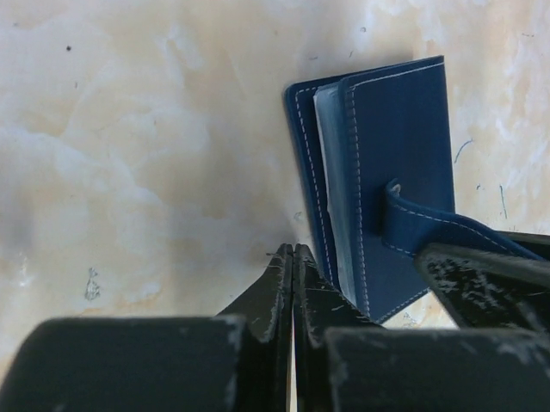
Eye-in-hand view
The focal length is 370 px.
foreground pick, the spot at pixel (x=96, y=293) vs the spot at pixel (x=360, y=25) - The spot at pixel (x=96, y=293)
depth reading for the spot at pixel (x=318, y=304) - 3.4 in
the spot at pixel (x=341, y=132) farther than the spot at pixel (x=48, y=372) by - 3.9 in
measured depth of the spot at pixel (x=416, y=72) - 5.7 in
